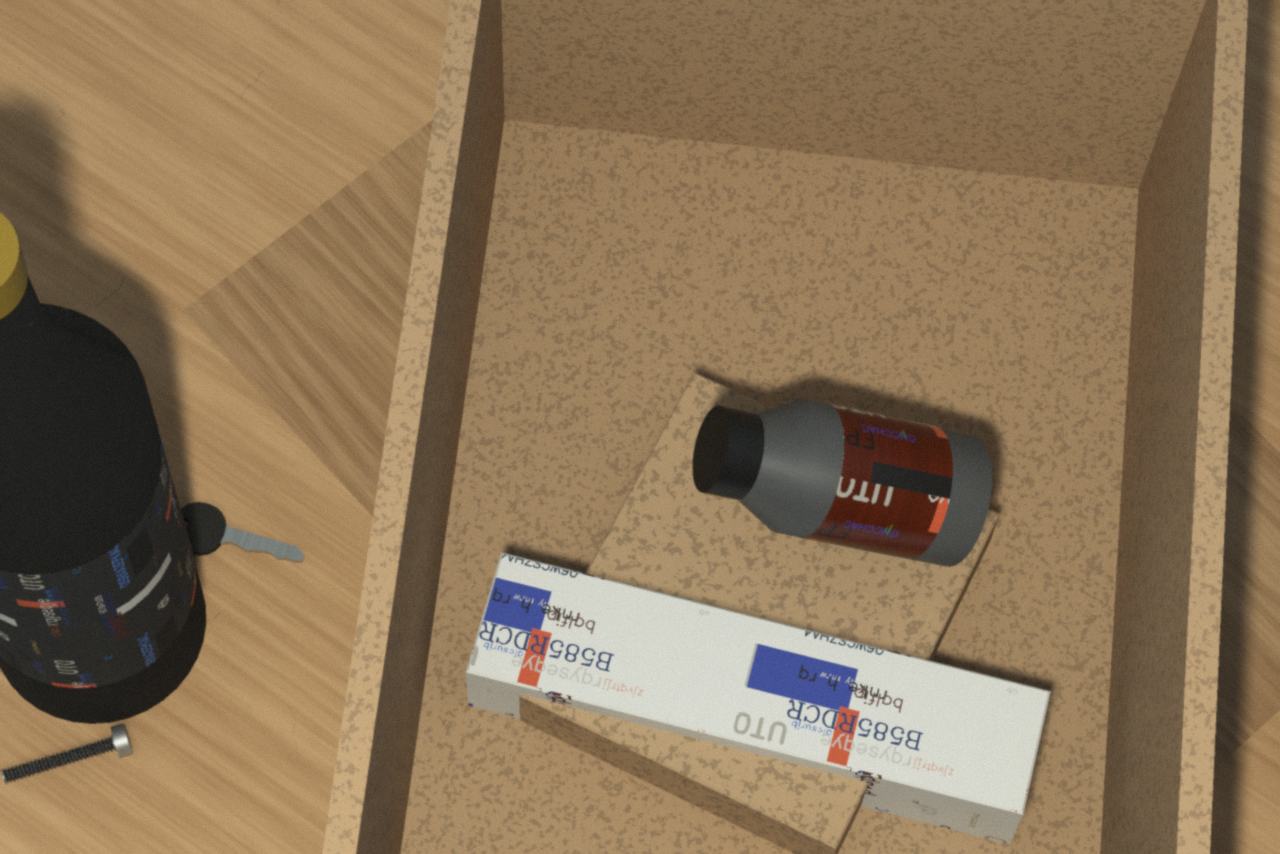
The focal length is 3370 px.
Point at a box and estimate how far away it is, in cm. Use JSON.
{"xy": [764, 692], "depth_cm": 114.7}
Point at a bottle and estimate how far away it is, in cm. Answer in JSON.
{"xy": [849, 477], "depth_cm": 112.2}
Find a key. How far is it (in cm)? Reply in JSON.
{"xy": [218, 533], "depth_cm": 120.4}
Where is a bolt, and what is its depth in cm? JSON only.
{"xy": [73, 755], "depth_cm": 116.7}
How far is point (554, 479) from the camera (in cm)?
121.6
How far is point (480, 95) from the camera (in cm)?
114.2
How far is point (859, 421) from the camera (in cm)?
113.3
